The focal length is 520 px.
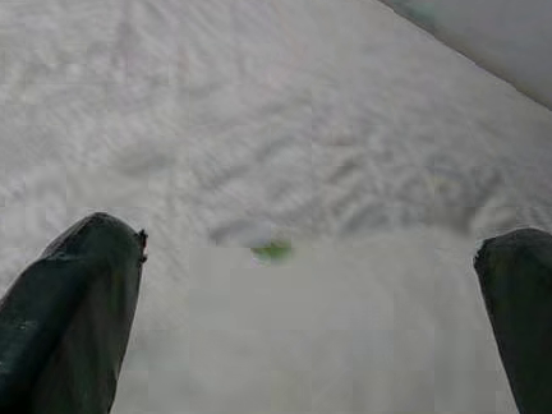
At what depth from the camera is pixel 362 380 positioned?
0.928 ft

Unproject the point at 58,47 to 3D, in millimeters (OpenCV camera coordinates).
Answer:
(-296, -216, 707)

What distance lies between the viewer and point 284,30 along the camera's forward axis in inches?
40.03

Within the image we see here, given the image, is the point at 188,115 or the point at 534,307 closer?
the point at 534,307

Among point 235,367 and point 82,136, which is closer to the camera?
point 235,367

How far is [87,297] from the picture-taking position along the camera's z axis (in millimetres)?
71

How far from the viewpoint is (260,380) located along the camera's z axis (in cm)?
27.7

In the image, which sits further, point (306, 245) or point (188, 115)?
point (188, 115)

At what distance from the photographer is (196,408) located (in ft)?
0.881

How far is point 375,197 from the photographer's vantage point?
2.309 feet

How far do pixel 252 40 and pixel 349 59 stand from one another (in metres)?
0.202

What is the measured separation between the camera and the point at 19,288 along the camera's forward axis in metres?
0.069

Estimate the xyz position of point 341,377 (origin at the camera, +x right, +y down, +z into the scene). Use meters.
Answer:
(0.036, 0.094, 0.282)

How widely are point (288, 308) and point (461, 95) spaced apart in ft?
2.953

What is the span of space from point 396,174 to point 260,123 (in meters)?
0.214

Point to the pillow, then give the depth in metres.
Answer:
(322, 406), 0.268 metres

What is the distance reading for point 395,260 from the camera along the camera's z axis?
0.380 meters

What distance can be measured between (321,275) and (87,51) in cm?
54.1
